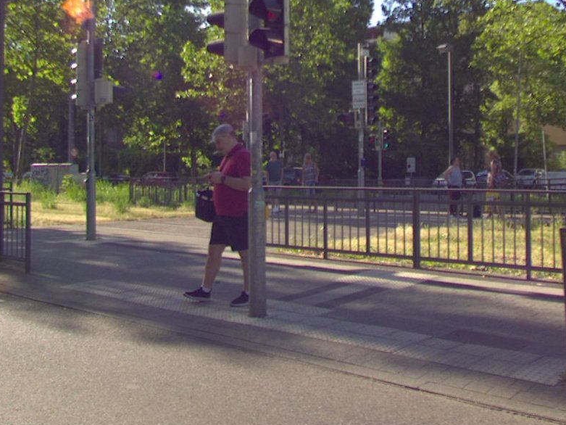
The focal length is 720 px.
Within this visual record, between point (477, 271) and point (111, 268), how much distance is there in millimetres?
5197

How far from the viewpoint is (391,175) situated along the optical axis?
4812 centimetres

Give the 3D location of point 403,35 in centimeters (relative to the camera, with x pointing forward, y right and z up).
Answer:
(5851, 992, 1413)

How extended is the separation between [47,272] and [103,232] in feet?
20.9

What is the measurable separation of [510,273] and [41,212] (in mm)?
19808

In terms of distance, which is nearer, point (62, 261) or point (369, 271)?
point (369, 271)

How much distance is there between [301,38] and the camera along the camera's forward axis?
33777mm

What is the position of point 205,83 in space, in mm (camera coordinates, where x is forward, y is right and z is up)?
(38963, -4215, 6816)

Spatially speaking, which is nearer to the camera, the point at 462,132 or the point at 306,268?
the point at 306,268

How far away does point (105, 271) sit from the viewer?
10.3 metres

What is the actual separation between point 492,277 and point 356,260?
5.77 feet

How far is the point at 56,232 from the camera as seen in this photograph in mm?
16847

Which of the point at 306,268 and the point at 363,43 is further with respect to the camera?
the point at 363,43

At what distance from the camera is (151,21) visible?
46.5 m

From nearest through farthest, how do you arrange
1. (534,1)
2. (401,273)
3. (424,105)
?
1. (401,273)
2. (534,1)
3. (424,105)

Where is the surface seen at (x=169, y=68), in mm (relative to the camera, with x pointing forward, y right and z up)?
(38319, -6047, 7520)

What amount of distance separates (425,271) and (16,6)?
25195 millimetres

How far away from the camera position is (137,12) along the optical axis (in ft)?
147

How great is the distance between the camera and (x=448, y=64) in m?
19.1

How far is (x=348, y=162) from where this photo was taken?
52.2 metres

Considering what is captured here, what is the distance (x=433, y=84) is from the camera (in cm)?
4996

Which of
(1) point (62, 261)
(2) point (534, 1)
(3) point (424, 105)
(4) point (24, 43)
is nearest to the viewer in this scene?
(1) point (62, 261)

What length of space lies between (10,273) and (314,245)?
13.9 ft
